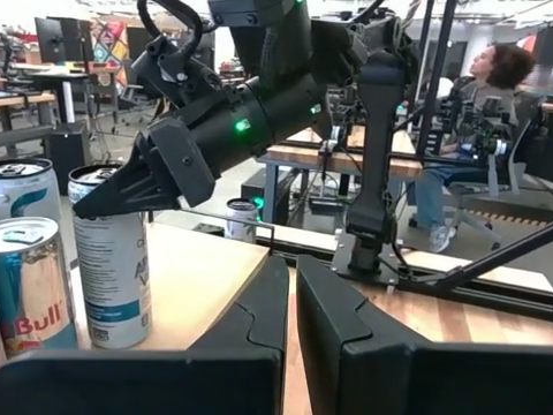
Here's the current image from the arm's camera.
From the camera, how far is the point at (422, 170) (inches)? 68.2
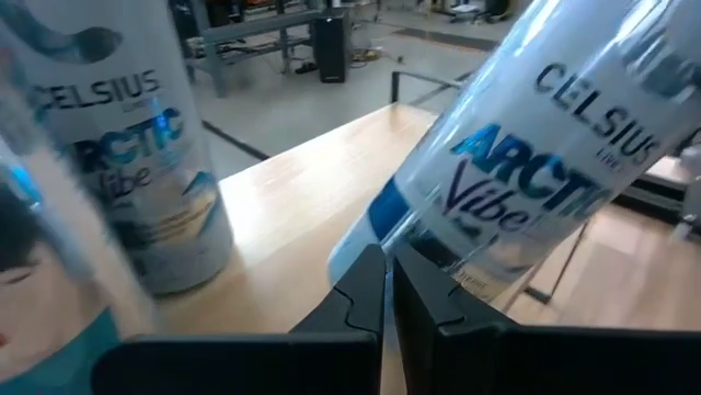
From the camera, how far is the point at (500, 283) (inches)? 4.5
